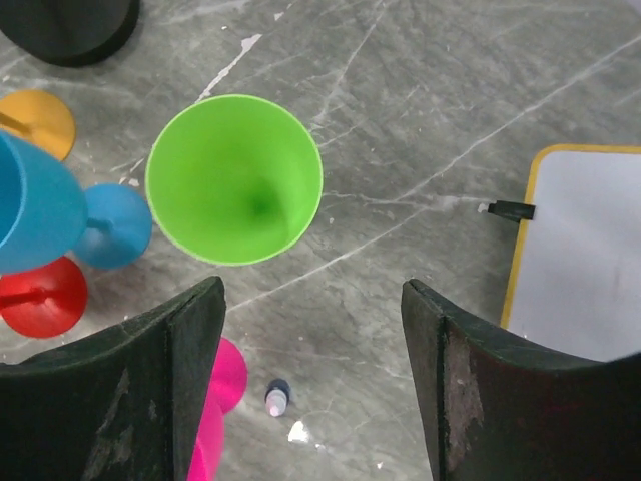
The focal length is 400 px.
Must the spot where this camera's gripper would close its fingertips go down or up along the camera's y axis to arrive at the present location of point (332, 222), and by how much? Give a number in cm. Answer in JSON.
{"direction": "up", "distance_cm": 3.0}

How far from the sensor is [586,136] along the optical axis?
0.374 metres

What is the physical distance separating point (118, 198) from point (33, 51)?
0.470 ft

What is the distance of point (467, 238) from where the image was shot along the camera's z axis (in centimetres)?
36.2

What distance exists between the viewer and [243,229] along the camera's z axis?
0.274 m

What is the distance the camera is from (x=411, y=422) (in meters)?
0.353

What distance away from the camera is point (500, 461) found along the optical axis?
0.244 ft

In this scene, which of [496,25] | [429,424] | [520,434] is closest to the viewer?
[520,434]

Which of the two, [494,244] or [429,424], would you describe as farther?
[494,244]

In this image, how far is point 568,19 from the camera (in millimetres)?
377

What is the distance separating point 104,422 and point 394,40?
382mm

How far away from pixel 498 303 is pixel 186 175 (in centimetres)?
29.2

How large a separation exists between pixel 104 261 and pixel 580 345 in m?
0.399

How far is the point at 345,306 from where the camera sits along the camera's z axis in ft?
1.159

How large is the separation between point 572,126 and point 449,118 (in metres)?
0.121

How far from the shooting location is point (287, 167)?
241 mm

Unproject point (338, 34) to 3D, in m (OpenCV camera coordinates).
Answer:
(0.009, -0.188, 0.363)

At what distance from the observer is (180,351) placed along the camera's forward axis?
4.03 inches

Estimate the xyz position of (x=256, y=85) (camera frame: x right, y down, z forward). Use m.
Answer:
(-0.065, -0.138, 0.356)

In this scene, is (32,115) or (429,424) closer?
(429,424)

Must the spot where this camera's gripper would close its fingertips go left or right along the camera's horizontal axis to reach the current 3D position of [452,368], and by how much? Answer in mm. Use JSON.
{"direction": "right", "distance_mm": 33}

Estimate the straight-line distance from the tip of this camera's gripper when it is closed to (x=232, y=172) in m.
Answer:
0.133

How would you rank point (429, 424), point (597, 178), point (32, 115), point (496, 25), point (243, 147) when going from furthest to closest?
point (496, 25)
point (32, 115)
point (597, 178)
point (243, 147)
point (429, 424)

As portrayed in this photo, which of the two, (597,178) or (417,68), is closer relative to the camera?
(597,178)

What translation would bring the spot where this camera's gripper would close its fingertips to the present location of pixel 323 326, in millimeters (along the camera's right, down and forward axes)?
(-1, 62, 202)

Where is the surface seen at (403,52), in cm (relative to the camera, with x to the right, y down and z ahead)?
(7.0, -17.3, 36.6)

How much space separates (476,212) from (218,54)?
0.276 meters
